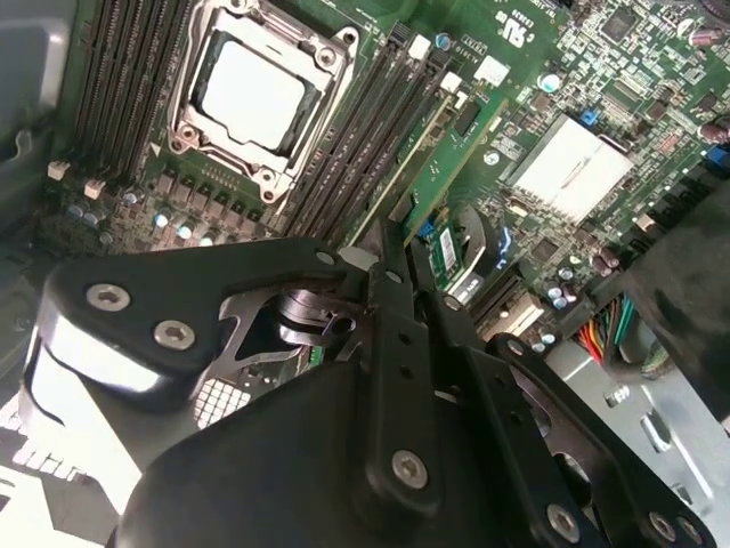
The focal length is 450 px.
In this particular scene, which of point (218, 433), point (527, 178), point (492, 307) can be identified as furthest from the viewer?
point (492, 307)

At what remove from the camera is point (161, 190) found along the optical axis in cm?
25.3

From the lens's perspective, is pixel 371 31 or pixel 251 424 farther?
pixel 371 31

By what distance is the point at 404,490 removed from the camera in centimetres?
6.2

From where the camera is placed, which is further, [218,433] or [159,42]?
[159,42]

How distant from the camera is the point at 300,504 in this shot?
2.42 inches

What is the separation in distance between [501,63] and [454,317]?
14.7 cm

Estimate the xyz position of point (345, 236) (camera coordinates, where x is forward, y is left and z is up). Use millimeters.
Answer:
(265, 11, 20)

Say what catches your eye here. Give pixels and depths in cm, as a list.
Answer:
- socket (252, 91): 22.1 cm
- silver heatsink (565, 164): 22.6 cm

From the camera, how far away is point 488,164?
241 millimetres

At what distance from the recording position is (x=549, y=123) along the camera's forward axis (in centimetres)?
22.7

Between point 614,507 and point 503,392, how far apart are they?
0.03 meters

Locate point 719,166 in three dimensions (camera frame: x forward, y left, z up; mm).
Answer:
(225, -179, 52)

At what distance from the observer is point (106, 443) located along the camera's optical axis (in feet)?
0.23

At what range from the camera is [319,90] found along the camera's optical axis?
0.723 ft

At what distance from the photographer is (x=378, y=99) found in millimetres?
224

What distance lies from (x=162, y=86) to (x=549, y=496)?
243mm

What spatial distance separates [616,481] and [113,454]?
0.305ft
